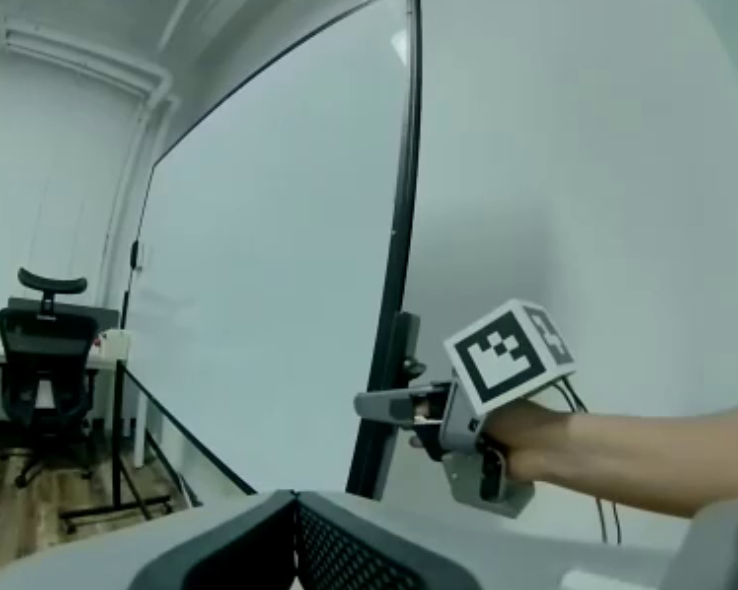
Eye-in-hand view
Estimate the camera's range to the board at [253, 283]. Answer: 456 mm
